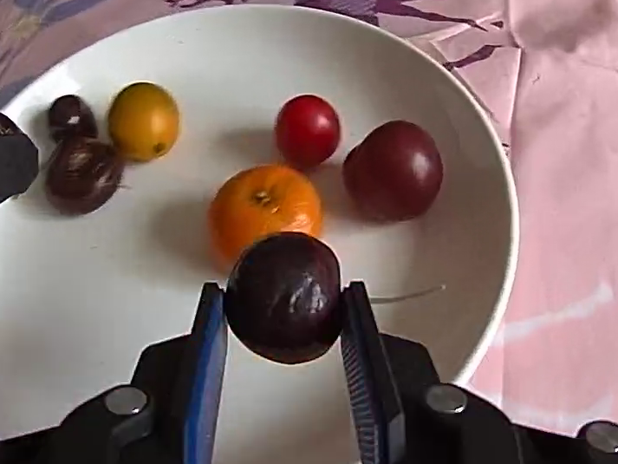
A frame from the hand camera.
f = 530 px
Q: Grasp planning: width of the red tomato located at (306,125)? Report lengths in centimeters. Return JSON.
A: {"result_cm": 3.0}
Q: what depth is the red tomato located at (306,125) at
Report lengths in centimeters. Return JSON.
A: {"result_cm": 22.8}
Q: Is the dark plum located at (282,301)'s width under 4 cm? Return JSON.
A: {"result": true}
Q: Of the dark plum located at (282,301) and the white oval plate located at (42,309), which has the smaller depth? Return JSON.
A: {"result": "dark plum"}
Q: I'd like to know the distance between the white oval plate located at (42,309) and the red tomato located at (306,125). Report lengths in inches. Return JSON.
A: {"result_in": 5.6}
